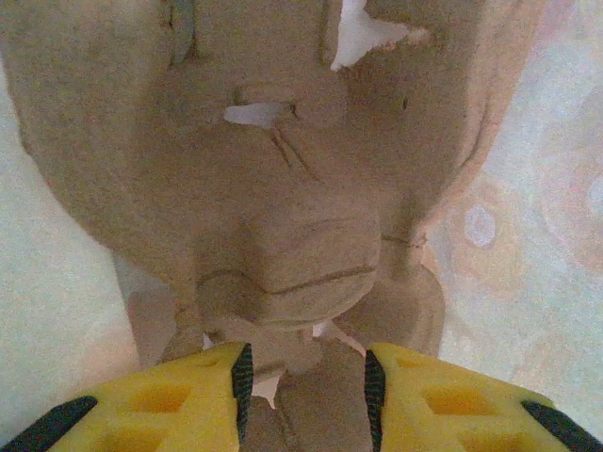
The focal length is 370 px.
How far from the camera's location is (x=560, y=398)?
0.254 metres

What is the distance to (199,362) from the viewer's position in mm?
77

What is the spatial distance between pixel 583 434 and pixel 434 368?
25mm

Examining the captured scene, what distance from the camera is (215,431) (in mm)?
62

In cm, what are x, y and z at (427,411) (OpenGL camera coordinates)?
(2.1, -3.0, -6.0)

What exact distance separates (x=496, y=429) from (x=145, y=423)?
5.5 cm

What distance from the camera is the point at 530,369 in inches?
10.11

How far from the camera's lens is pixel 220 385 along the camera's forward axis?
68 mm

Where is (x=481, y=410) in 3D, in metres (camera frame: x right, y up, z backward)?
(0.032, -0.032, -0.063)

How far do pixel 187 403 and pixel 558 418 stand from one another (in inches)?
2.37

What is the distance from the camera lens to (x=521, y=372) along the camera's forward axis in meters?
0.256

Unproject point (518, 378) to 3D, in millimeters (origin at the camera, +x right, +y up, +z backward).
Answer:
(153, -107, -255)

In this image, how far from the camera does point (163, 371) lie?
7.2 cm

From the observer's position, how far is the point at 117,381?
2.68 inches

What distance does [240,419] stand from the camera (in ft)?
0.272
